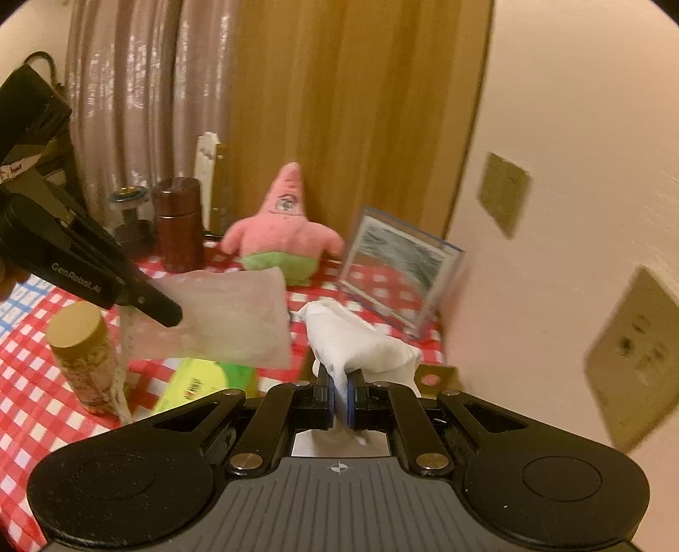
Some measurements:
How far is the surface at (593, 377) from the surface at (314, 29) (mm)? 694
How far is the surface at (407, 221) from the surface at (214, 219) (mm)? 836
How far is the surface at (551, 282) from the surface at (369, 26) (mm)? 565
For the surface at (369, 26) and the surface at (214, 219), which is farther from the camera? surface at (214, 219)
